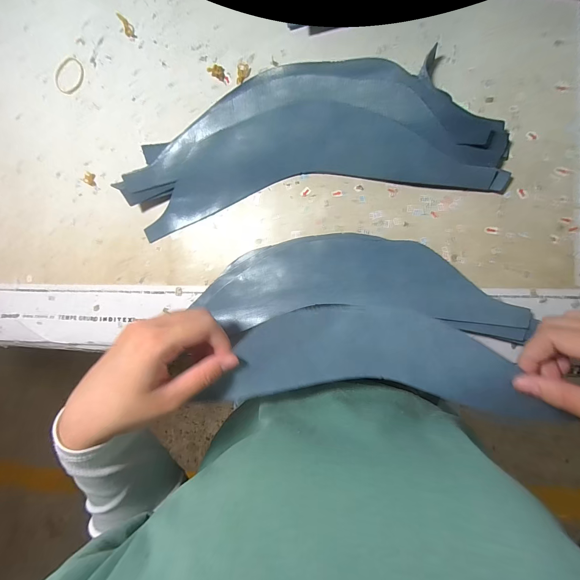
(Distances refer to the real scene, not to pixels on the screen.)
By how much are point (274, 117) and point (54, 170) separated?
0.266 m

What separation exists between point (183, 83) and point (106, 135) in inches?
4.11

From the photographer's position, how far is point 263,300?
281mm

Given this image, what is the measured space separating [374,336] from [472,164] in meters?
0.174

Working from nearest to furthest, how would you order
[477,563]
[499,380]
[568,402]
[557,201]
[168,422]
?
[477,563] < [568,402] < [499,380] < [557,201] < [168,422]

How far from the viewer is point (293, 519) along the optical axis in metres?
0.148

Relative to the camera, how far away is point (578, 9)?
26.0 cm

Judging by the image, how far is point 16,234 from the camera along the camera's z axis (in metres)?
0.345

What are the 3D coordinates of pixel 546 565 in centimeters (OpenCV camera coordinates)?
(11.8, 12.7, 13.4)

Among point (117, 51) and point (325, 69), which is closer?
point (325, 69)

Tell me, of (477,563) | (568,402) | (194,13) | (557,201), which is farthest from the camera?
(194,13)

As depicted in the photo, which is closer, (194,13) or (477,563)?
(477,563)

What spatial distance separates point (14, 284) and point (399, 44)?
48.9 centimetres

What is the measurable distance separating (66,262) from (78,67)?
0.224 metres

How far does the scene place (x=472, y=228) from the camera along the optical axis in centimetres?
27.2

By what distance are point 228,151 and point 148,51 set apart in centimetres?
16.4

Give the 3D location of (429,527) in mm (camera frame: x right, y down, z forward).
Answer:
(69, 117, 144)

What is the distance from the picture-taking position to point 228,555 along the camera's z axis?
140mm

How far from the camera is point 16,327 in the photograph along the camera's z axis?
0.337 meters

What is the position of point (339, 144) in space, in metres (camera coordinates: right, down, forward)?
(0.047, -0.136, 0.274)

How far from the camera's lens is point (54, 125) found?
33.9 centimetres

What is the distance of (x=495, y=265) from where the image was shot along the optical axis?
0.267 metres

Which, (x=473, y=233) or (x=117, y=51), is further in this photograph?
(x=117, y=51)
